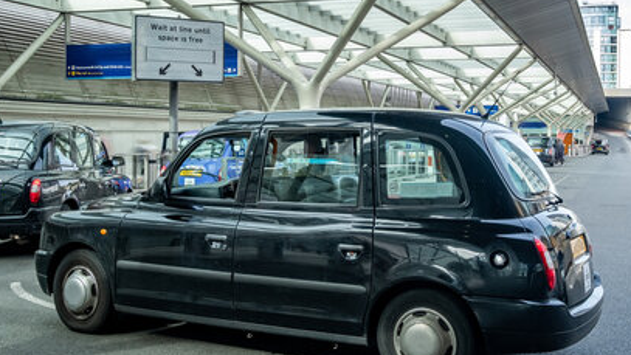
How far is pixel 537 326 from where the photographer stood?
13.3ft

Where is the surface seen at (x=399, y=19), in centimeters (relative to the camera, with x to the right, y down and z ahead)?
(274, -516, 2401)

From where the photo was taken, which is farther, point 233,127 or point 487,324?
point 233,127

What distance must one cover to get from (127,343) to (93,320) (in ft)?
1.20

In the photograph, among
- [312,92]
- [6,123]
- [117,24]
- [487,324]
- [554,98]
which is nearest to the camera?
[487,324]

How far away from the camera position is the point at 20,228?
913 cm

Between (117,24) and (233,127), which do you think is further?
(117,24)

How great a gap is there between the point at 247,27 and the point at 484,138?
26817mm

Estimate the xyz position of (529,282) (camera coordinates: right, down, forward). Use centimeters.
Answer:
(120, 59, 407)

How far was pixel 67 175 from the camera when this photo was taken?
9.92 meters

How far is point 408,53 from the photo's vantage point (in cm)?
3580

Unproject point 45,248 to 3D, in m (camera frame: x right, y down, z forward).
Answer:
(-2.08, 0.55, 5.82)

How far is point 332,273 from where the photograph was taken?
4.53 m

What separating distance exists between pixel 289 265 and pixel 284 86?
31.7 m

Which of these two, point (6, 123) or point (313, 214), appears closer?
point (313, 214)

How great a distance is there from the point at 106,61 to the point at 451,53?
1814 cm

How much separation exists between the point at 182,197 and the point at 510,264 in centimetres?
240

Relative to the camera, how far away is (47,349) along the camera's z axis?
5249 millimetres

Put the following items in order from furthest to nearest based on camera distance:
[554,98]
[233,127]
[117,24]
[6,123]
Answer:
[554,98]
[117,24]
[6,123]
[233,127]

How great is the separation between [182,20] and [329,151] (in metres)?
8.58

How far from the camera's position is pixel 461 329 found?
13.8 feet

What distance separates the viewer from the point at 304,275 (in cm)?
461

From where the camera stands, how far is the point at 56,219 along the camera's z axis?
19.1ft
